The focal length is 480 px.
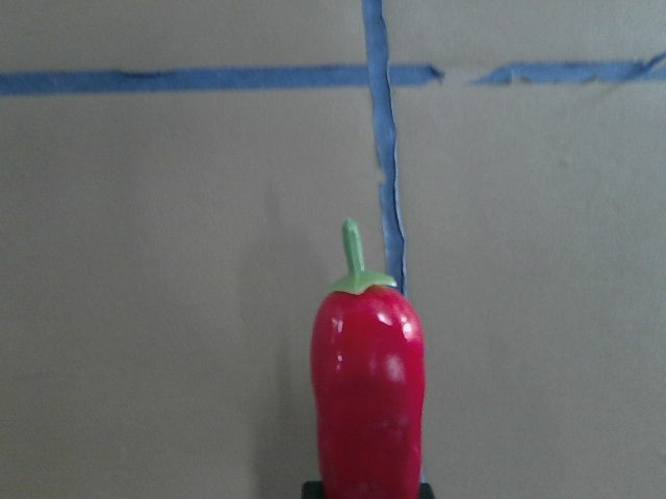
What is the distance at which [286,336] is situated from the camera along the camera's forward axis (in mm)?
192

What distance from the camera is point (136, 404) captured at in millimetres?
184

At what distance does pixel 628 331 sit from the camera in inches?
8.13

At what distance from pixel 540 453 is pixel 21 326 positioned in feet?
0.69

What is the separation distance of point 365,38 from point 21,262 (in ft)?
0.56

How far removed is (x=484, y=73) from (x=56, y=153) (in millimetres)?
187

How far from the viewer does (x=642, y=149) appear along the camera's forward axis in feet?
0.72

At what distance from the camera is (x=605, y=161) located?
21.7 centimetres

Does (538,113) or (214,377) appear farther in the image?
(538,113)

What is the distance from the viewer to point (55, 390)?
0.598ft

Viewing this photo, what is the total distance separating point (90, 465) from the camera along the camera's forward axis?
179 mm

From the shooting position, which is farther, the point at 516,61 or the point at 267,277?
the point at 516,61

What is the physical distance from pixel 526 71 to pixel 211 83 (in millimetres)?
141

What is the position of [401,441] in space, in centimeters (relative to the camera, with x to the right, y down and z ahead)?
(2.2, 6.0, 15.4)

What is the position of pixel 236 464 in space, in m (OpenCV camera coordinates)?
(-0.036, 0.080, 0.183)

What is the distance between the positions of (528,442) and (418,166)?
0.400ft

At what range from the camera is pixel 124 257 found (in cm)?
19.2

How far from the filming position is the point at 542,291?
206 mm

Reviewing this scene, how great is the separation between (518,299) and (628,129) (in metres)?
0.10

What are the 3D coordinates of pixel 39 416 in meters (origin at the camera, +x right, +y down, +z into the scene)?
(-0.110, 0.061, 0.180)

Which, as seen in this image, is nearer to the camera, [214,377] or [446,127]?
[214,377]
